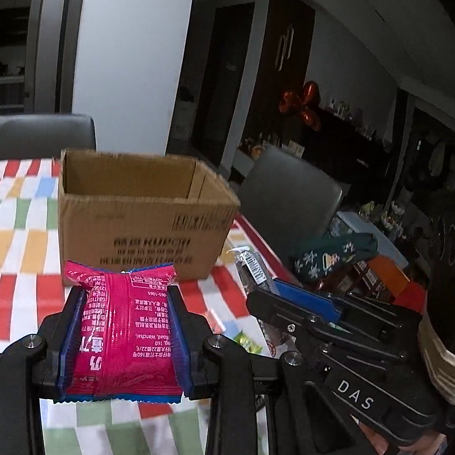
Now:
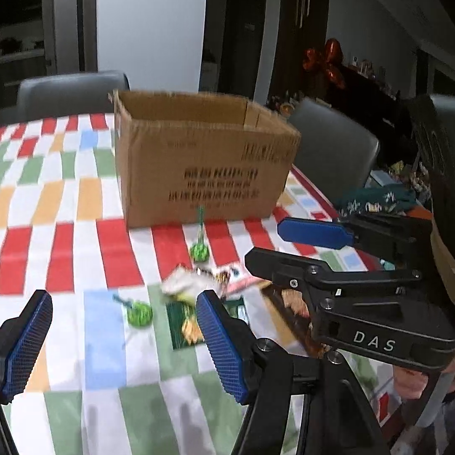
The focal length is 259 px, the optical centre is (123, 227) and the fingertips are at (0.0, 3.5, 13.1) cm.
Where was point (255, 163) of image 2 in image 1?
[187, 233]
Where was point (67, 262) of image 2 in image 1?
[7, 313]
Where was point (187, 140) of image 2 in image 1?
[115, 213]
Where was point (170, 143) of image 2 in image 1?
[98, 215]
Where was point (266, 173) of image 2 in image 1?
[199, 241]
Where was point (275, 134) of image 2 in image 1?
[209, 205]
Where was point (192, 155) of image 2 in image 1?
[121, 226]
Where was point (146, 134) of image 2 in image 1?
[76, 206]
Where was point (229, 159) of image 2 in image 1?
[159, 230]
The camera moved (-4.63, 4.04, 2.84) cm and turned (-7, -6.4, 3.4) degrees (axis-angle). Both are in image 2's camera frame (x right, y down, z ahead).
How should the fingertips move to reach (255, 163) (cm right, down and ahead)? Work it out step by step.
Same point in image 1: (187, 233)
Lens distortion: too large to triangulate
Estimated depth: about 28.3 cm
Right of the camera: about 16.3 cm
Down from the camera: about -7.8 cm
Offset = (right, down, depth) - fingertips = (16.3, -7.8, 28.3) - (0.0, 3.5, 13.1) = (16.3, -11.3, 15.2) cm
Would closing now pinch that exact spot? no
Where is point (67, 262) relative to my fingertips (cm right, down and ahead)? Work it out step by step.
Same point in image 1: (7, 313)
Lens distortion: too large to triangulate
Estimated depth: about 30.5 cm
Right of the camera = (x - centre x) * depth / focal length = (67 - 123) * 30.5 / 259 = -6.6 cm
Down from the camera = (y - centre y) * depth / focal length = (262 - 227) * 30.5 / 259 = 4.1 cm
Offset = (right, down, depth) - fingertips = (-6.6, 4.1, 30.5) - (0.0, 3.5, 13.1) = (-6.6, 0.6, 17.4) cm
Would closing now pinch that exact spot? no
